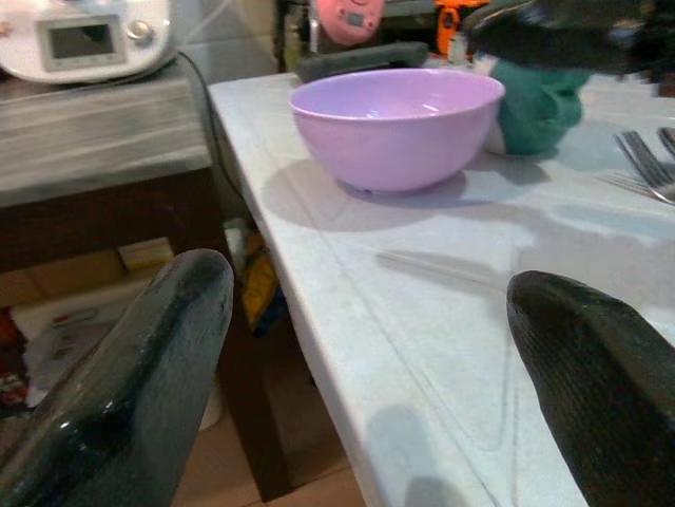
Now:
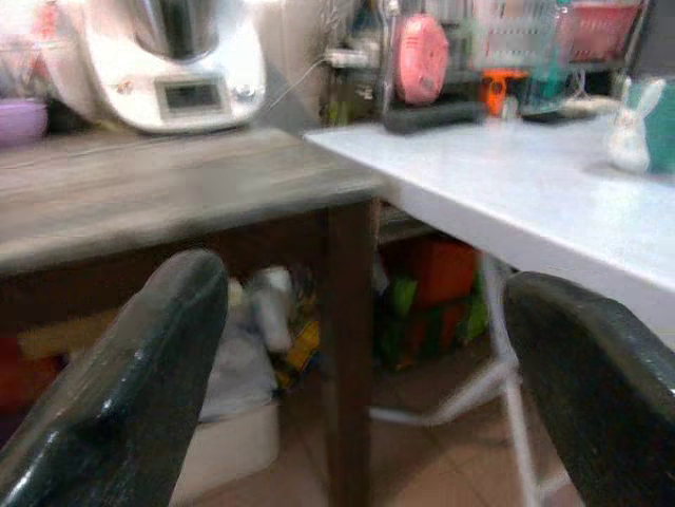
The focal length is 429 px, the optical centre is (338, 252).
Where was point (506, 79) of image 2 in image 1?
[459, 8]
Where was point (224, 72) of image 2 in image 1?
[119, 7]
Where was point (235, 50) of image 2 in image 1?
out of view
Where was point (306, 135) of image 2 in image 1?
[210, 85]
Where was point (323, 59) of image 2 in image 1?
out of view
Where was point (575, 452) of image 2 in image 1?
on the gripper
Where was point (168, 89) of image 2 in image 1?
[53, 31]
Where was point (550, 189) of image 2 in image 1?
hidden
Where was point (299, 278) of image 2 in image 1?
[242, 240]
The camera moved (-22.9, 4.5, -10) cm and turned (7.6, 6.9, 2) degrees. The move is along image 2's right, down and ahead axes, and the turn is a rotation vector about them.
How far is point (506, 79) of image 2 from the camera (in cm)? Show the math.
In image 1: (459, 8)
Lens distortion: small
Corrected for the turn = (459, 8) rotated by (-7.6, -6.9, -2) degrees = (392, 80)
Disparity in x = 392 - 506 = -114 px
Pixels from centre = 392 - 338 = 54 px
Depth = (focal length * move right - pixels from centre * move ahead) / disparity = (429 * (-22.9) - 54 * (-10)) / (-114) = (-9824.1 - (-540)) / (-114) = -9284.1 / (-114) = 81.4 cm
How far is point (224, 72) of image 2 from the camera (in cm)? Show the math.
In image 1: (119, 7)
Lens distortion: small
Corrected for the turn = (119, 7) rotated by (-7.6, -6.9, -2) degrees = (59, 72)
Disparity in x = 59 - 224 = -165 px
Pixels from centre = 59 - 338 = -279 px
Depth = (focal length * move right - pixels from centre * move ahead) / disparity = (429 * (-22.9) - (-279) * (-10)) / (-165) = (-9824.1 - 2790) / (-165) = -12614.1 / (-165) = 76.4 cm
